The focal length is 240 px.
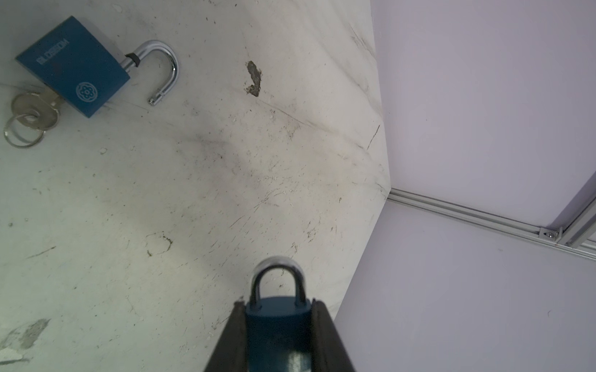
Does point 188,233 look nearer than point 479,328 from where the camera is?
Yes

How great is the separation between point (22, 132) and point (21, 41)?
4.4 centimetres

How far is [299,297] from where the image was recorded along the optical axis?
94 mm

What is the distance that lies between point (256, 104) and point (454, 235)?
2.256ft

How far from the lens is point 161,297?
214 mm

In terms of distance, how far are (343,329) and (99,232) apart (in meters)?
0.666

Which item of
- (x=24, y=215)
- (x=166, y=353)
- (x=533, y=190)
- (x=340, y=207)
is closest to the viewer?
(x=24, y=215)

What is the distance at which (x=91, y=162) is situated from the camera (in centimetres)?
14.9

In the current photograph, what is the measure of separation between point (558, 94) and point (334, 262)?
1.485 feet

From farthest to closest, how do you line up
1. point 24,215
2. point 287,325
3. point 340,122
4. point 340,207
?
point 340,207, point 340,122, point 24,215, point 287,325

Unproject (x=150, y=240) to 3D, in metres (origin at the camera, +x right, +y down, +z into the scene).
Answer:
(-0.122, 0.042, 0.194)

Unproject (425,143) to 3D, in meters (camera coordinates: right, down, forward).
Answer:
(0.300, -0.095, 0.603)

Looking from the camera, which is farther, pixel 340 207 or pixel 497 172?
pixel 497 172

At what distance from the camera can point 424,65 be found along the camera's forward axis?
1.502 feet

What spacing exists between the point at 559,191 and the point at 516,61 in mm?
306

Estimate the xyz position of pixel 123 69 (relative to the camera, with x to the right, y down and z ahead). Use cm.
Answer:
(-10.8, -6.7, 14.1)

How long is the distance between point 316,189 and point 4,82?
34.3cm

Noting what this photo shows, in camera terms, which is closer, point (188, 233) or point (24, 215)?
point (24, 215)

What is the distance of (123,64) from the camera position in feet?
0.472

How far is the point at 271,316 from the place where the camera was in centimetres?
8.7

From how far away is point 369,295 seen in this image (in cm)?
70.0

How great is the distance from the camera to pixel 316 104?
34.2 cm

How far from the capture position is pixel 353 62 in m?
0.399
